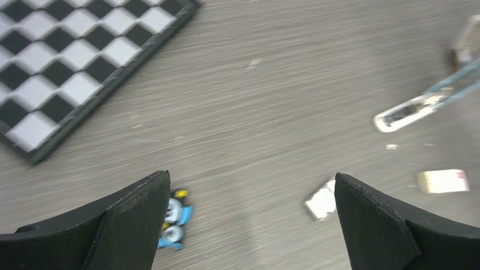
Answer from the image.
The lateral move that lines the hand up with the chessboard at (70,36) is two hundred forty-four millimetres left.
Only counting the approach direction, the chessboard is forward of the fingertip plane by two hundred sixty-two millimetres.
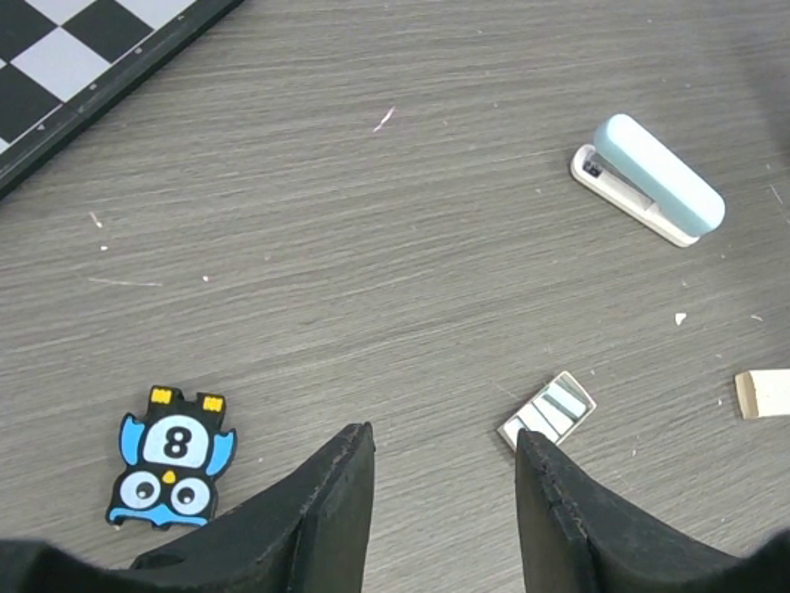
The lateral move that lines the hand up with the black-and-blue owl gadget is one hundred thirty-four millimetres left.
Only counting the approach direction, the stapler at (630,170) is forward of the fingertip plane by two hundred eighty millimetres.
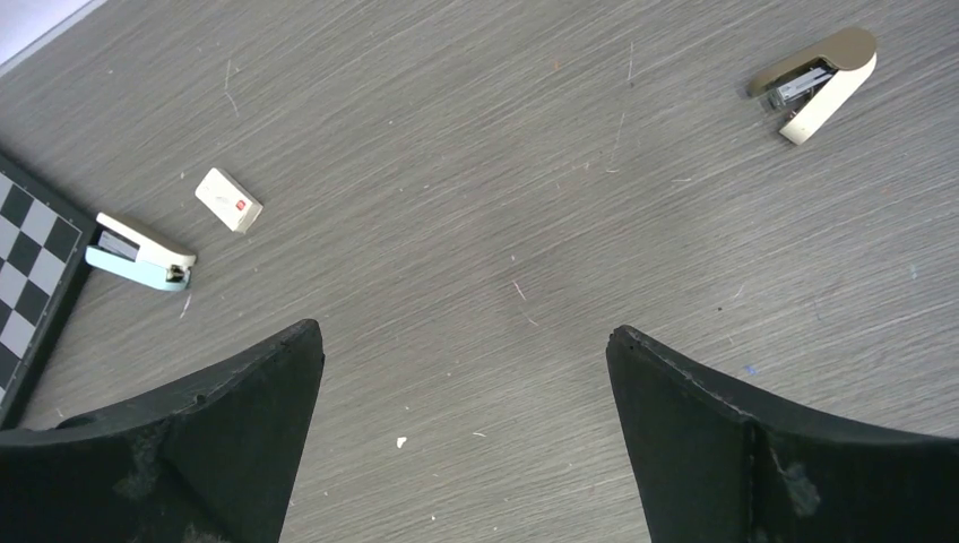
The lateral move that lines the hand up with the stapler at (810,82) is two hundred nineteen millimetres right.
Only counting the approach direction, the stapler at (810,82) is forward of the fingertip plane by two hundred eleven millimetres.
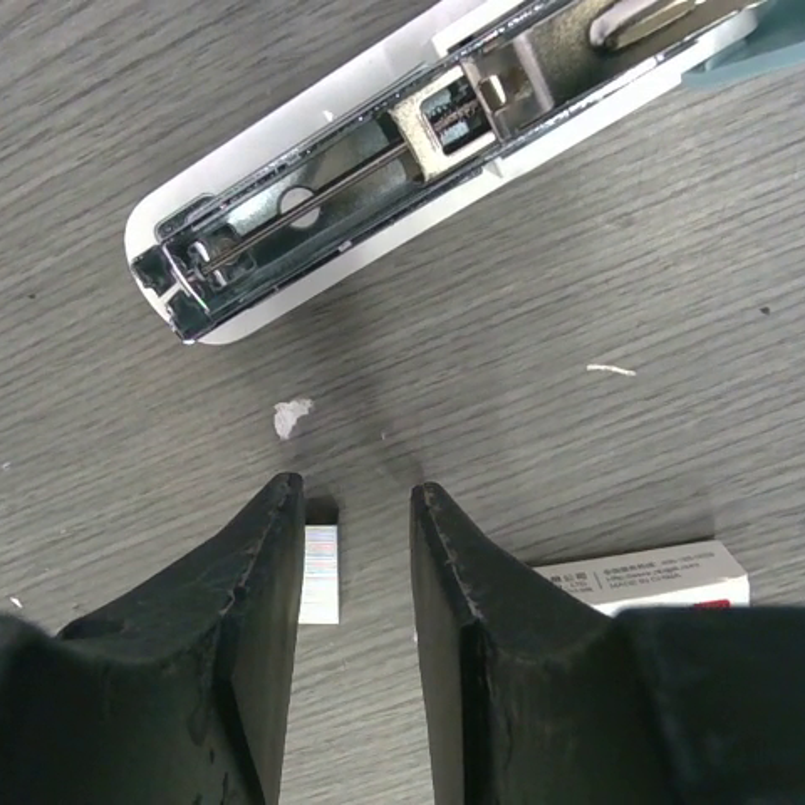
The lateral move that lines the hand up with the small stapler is twenty-one millimetres right.
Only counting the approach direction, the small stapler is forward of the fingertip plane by fourteen millimetres.
